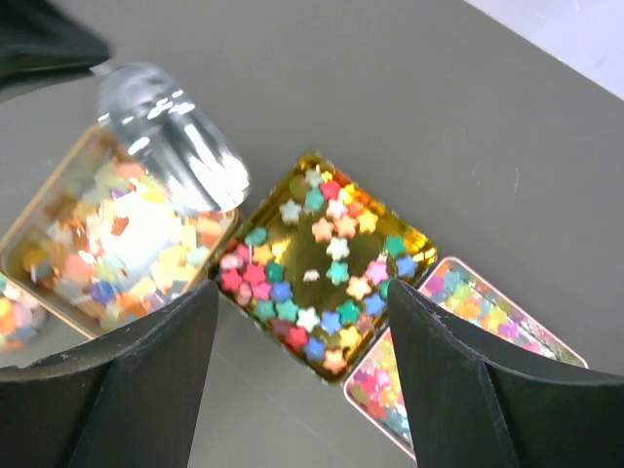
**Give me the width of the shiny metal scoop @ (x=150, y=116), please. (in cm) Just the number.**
5.2

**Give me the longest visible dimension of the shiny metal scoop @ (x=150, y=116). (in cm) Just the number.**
11.5

